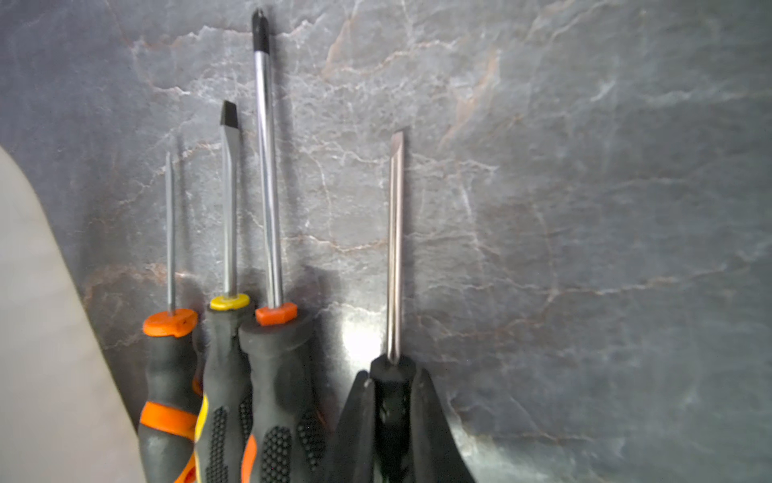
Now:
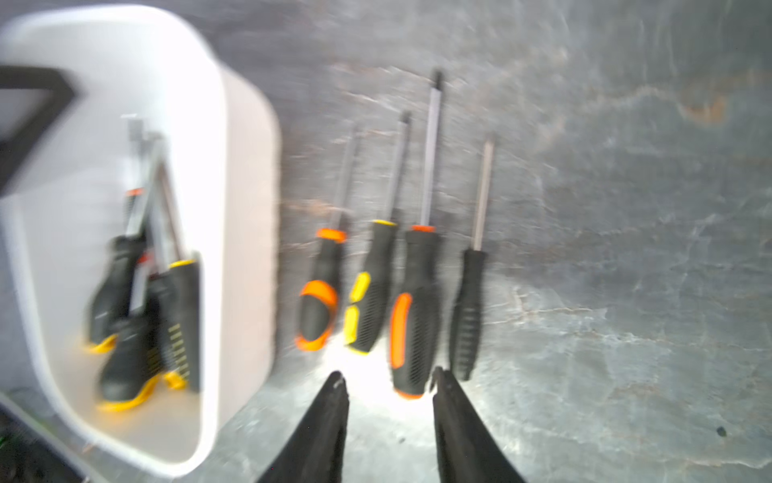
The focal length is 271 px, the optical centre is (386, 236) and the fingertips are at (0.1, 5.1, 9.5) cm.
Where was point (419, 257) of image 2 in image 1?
[265, 374]
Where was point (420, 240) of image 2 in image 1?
[263, 345]
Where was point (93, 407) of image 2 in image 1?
out of view
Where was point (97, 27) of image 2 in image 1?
out of view
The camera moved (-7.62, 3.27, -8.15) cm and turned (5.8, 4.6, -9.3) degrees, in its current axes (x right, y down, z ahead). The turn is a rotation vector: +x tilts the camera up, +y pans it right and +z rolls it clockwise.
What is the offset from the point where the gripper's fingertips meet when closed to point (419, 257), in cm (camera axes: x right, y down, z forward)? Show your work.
Match in image 1: (265, 374)
Lens distortion: small
With the camera's turn undone = (265, 374) rotated by (-5.8, -4.6, 9.3) degrees = (204, 392)
Shift in x = 204 − 419 = -215 px
Pixels from centre = 204 − 386 = -182 px
Depth = (focal length × move right − pixels from centre × move ahead) / shift = (271 × (-7.62) − (-182) × (-8.15)) / (-215) = (-2065.02 − 1483.3) / (-215) = -3548.32 / (-215) = 16.5 cm
Right of the camera = (x − centre x) × depth / focal length = (419 − 386) × 16.5 / 271 = 2.0 cm
Down from the camera = (y − centre y) × depth / focal length = (257 − 236) × 16.5 / 271 = 1.3 cm
Offset = (right, down, depth) − fingertips = (2.0, 1.3, 16.5) − (0.1, 5.1, 9.5) = (1.9, -3.8, 7.0) cm
Would the fingertips close on that exact spot? no
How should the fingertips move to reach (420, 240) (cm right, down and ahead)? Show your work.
Match in image 1: (263, 345)
Lens distortion: small
With the camera's turn undone = (263, 345) rotated by (-5.8, -4.6, 9.3) degrees = (209, 358)
Shift in x = 209 − 420 = -211 px
Pixels from centre = 209 − 386 = -177 px
Depth = (focal length × move right − pixels from centre × move ahead) / shift = (271 × (-7.62) − (-177) × (-8.15)) / (-211) = (-2065.02 − 1442.55) / (-211) = -3507.57 / (-211) = 16.6 cm
Right of the camera = (x − centre x) × depth / focal length = (420 − 386) × 16.6 / 271 = 2.1 cm
Down from the camera = (y − centre y) × depth / focal length = (240 − 236) × 16.6 / 271 = 0.2 cm
Offset = (right, down, depth) − fingertips = (2.1, 0.2, 16.6) − (0.1, 5.1, 9.5) = (2.0, -4.9, 7.1) cm
Would the fingertips close on that exact spot? no
